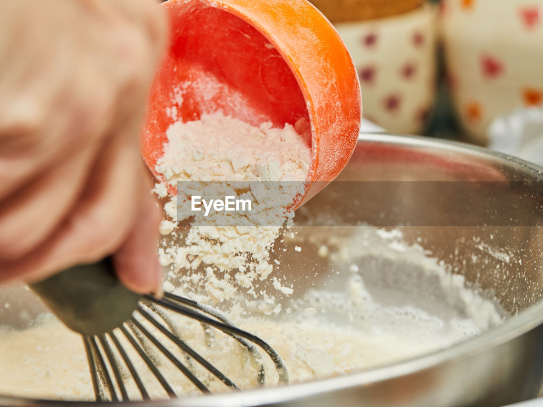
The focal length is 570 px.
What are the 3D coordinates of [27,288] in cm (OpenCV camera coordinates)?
(-25, 9, 58)

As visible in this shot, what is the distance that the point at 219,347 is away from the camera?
552 millimetres

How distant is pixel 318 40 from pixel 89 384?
13.6 inches

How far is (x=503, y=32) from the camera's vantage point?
3.51 feet

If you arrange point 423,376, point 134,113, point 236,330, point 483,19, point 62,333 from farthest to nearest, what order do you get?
point 483,19, point 62,333, point 236,330, point 423,376, point 134,113

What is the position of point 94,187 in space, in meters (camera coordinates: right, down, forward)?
(-0.06, -0.01, 0.20)

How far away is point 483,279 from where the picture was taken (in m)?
0.55

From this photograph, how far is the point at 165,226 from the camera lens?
0.50 m

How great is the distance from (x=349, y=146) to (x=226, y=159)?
10 centimetres

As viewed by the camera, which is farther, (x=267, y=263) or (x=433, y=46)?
(x=433, y=46)

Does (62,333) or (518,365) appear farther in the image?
(62,333)

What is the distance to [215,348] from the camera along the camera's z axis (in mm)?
552

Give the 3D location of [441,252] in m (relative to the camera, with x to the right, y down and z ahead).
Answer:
(0.17, 0.05, 0.59)

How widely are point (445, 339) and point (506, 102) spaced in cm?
70

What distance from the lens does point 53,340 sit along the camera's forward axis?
575 millimetres

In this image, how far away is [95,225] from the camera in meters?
0.20

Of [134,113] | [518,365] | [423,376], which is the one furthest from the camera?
[518,365]

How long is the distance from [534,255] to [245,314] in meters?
0.28

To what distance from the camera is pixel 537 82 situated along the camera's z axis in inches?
42.5

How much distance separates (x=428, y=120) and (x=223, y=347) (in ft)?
2.93

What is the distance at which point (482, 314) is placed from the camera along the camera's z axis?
555 millimetres

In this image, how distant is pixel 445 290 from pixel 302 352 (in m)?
0.17

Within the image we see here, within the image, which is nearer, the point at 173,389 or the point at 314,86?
the point at 314,86
